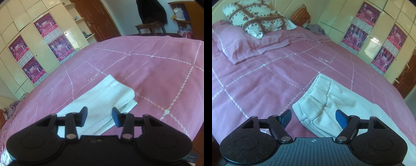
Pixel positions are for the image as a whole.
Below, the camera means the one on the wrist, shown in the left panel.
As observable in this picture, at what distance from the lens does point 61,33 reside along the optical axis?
157.1cm

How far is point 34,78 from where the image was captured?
64.16 inches

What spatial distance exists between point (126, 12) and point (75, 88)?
2432 millimetres

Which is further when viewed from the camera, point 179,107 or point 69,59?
point 69,59

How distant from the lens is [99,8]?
2041mm

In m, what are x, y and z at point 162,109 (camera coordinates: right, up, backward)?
(0.104, -0.038, -0.133)

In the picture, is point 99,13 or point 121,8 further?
point 99,13

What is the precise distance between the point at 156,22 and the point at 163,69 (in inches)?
62.79

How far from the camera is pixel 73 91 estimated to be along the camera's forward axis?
0.376 m

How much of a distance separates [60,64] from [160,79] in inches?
76.04

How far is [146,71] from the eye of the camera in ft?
0.728

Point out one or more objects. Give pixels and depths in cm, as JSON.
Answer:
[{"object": "wooden stool", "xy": [149, 27], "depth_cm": 119.9}, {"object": "brown door", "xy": [97, 18], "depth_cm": 215.2}]

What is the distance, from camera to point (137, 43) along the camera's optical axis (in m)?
0.399

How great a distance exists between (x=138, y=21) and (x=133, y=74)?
2264mm

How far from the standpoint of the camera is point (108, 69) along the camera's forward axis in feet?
1.154

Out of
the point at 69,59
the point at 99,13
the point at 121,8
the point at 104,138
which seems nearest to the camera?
the point at 104,138

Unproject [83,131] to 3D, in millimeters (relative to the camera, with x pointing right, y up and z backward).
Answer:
(-37, -91, -176)

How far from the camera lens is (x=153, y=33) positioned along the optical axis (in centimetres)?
122.1
